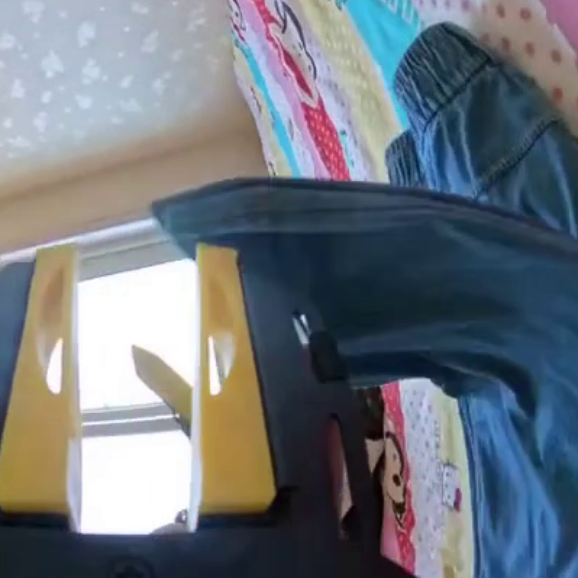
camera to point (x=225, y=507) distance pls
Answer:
2.5 in
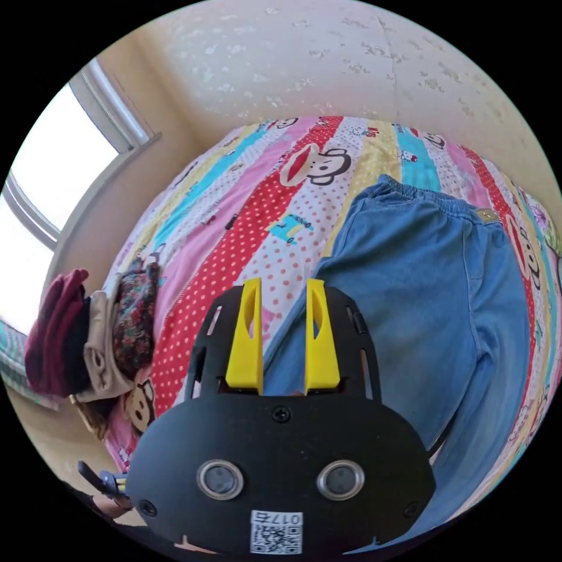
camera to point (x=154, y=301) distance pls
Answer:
10.5 in
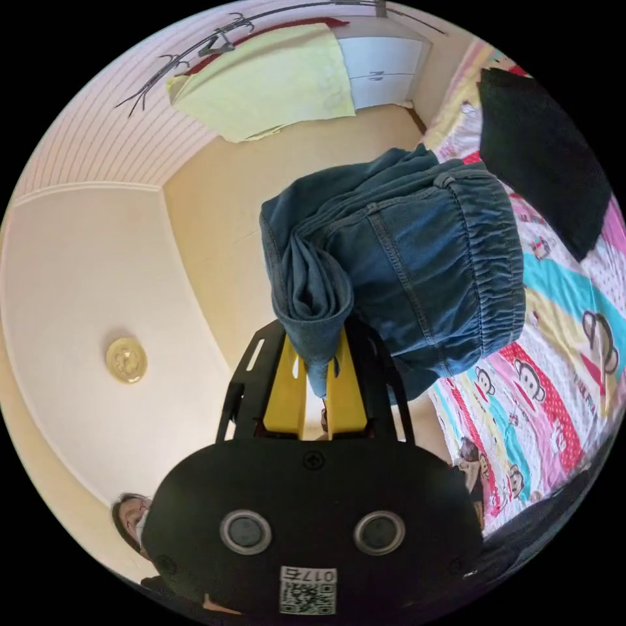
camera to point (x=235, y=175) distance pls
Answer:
45.2 in
